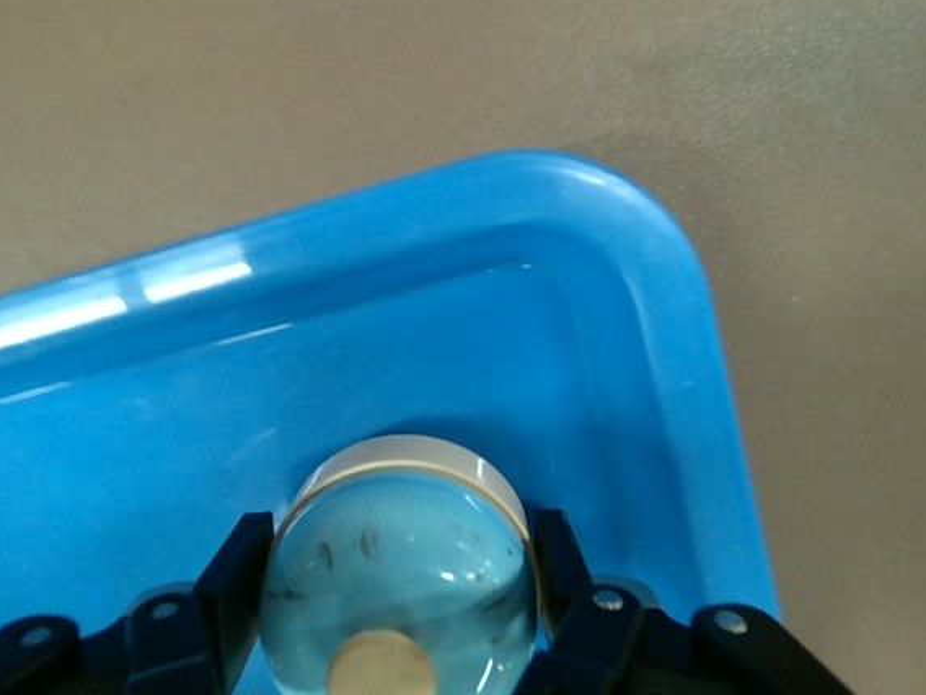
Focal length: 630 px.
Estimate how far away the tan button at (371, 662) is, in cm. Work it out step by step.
Physical size ≈ 1.8 cm
Edge pixels: (331, 662), (431, 662)
Size in pixels = 431 − 331 = 100 px
Distance = focal length × physical size ÷ size in pixels = 630 × 1.8 ÷ 100 = 11.3 cm
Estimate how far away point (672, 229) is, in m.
0.116
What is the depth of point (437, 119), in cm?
14.9
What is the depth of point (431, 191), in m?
0.119
